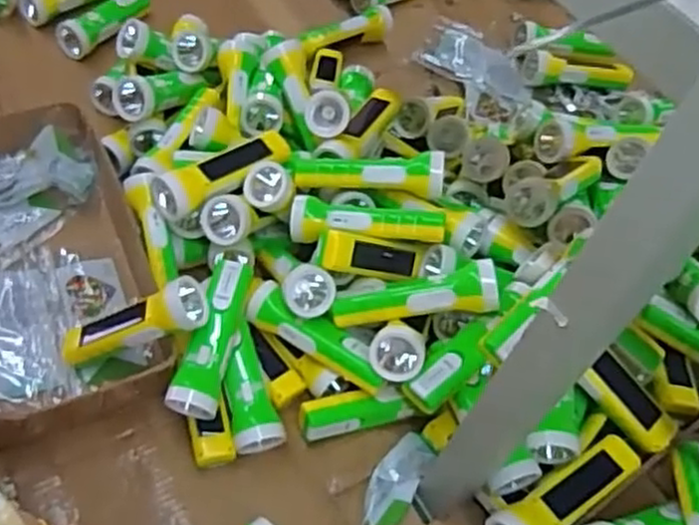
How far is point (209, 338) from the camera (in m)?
0.751
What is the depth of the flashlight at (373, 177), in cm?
84.4
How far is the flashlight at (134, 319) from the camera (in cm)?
77.7
